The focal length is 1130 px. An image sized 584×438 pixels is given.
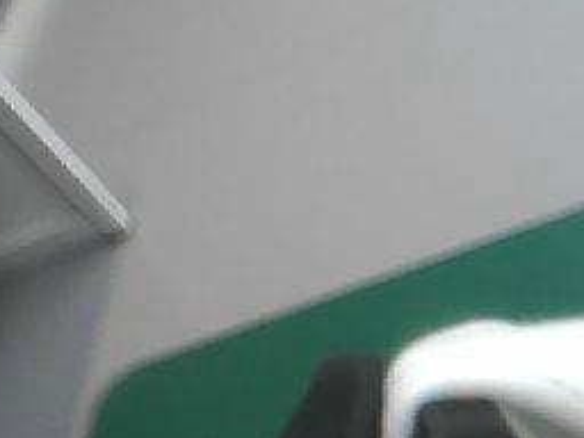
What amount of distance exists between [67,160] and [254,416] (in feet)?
5.159

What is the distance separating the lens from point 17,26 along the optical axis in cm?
315.1

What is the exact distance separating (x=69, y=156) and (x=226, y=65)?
0.411m

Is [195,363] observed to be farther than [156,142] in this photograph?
No

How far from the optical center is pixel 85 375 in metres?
1.987

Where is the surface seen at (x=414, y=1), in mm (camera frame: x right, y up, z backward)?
(239, 429, -2182)

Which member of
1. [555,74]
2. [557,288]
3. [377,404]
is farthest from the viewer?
[555,74]

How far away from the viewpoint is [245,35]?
96.80 inches

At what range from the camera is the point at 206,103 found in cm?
234.9

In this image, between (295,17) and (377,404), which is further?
(295,17)

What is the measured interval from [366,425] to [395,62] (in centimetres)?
200.3

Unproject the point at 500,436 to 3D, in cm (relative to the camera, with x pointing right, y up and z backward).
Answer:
(1.8, -1.9, -9.7)

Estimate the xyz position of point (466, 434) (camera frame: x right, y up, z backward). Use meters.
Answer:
(0.015, -0.018, -0.097)

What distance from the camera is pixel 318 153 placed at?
201.5cm

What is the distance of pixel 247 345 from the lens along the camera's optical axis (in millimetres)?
725

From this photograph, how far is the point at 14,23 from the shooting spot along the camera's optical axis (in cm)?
317.1

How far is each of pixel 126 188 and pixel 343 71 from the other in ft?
1.656

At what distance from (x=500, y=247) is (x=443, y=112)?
4.098 feet

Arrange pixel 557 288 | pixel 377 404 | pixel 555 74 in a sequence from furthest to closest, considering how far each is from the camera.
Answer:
pixel 555 74 → pixel 557 288 → pixel 377 404

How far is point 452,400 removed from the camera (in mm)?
104

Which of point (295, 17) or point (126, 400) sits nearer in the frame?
point (126, 400)

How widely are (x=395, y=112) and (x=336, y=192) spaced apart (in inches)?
7.36

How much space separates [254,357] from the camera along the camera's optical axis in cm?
71.5
